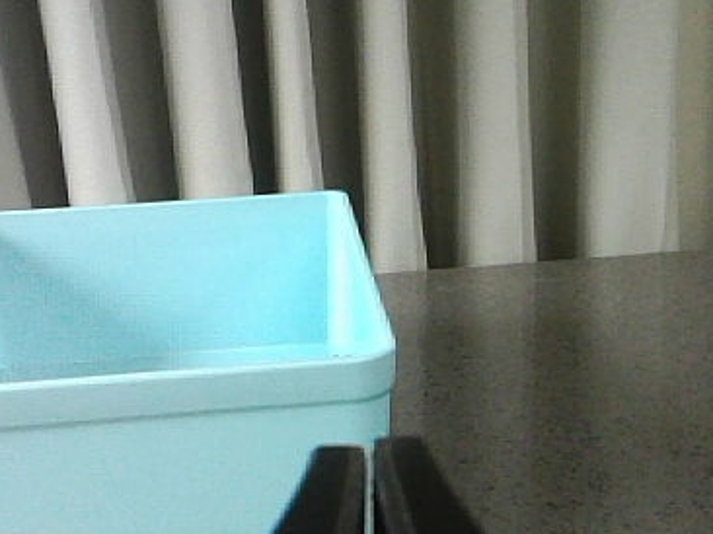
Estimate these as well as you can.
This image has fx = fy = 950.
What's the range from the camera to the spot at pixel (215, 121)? 73.1 centimeters.
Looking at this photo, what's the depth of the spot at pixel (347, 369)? 30.2 centimeters.
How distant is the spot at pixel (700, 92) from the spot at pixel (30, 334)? 52.8 centimeters.
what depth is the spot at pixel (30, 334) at 60.5 centimeters.
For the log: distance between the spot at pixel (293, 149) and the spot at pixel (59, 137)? 19.3 centimeters.
